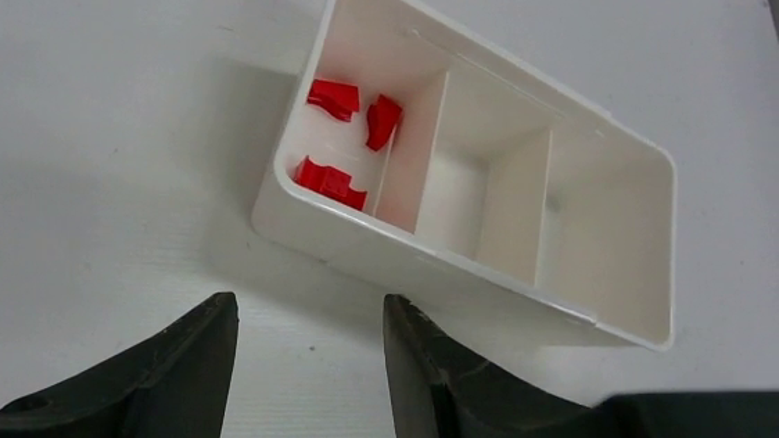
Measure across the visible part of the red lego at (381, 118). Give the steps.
Actual size: about 3.3 cm
Opposite edges: (366, 142), (393, 102)
Size in the image = sqrt((393 - 366)^2 + (142 - 102)^2) = 48 px
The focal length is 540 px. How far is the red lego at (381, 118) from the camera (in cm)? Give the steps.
Distance from the camera = focal length * actual size / size in the image = 540 * 3.3 / 48 = 37.1 cm
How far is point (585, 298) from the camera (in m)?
0.39
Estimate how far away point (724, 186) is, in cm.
54.9
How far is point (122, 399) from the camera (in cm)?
7.7
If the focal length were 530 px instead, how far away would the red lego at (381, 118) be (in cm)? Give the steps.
Distance from the camera = focal length * actual size / size in the image = 530 * 3.3 / 48 = 36.4 cm
